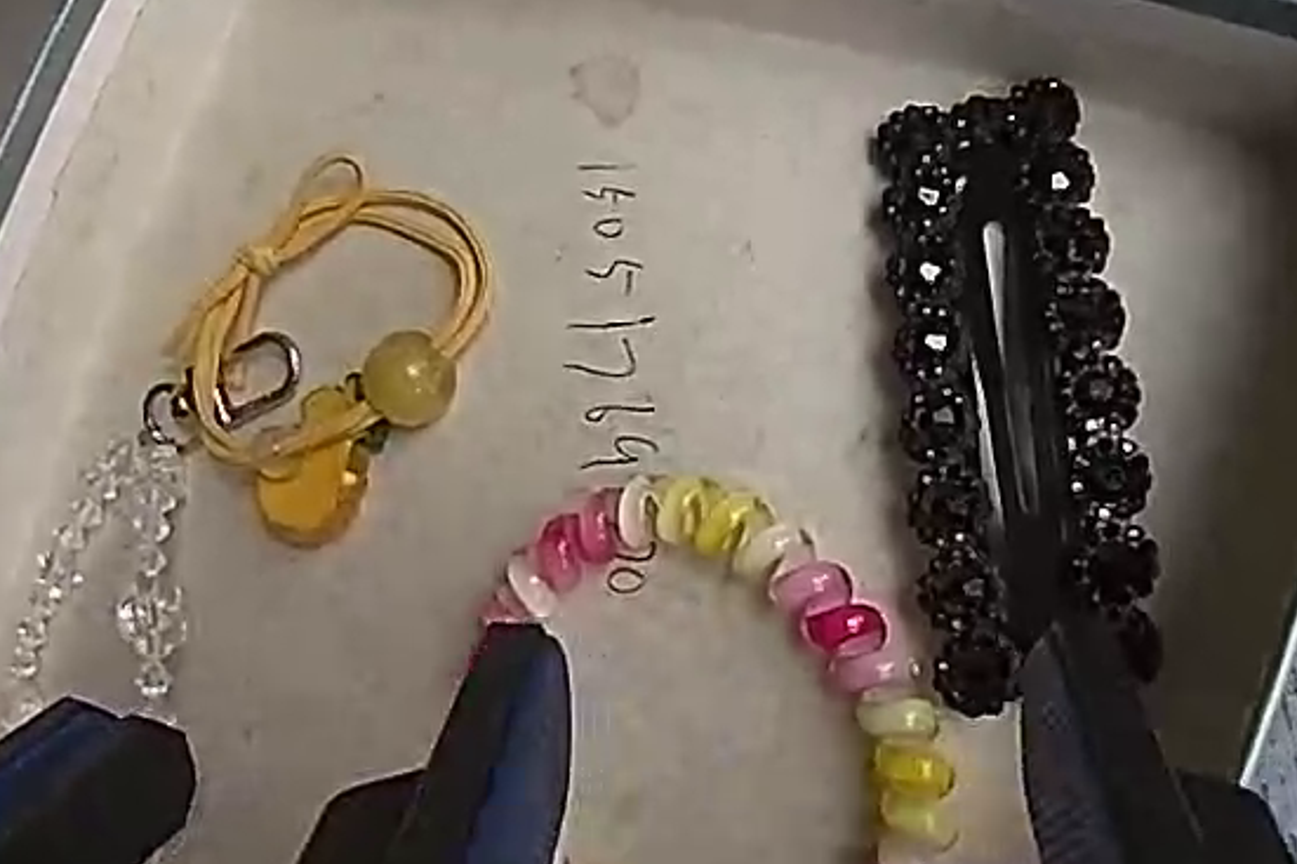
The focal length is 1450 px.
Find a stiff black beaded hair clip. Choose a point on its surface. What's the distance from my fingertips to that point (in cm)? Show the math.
Where the fingertips would meet: pixel (799, 702), depth ≈ 12.9 cm
Stiff black beaded hair clip: pixel (989, 168), depth ≈ 19.0 cm
Forward = object depth - fingertip depth = 19.0 - 12.9 = 6.1 cm
Right of the fingertips ≈ 2.6 cm
Down from the fingertips ≈ -5.4 cm
Distance = sqrt(forward^2 + right^2 + down^2) = sqrt(6.1^2 + 2.6^2 + (-5.4)^2) = 8.6 cm
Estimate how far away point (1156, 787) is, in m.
0.094
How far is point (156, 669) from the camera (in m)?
0.218
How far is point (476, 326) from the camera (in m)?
0.212
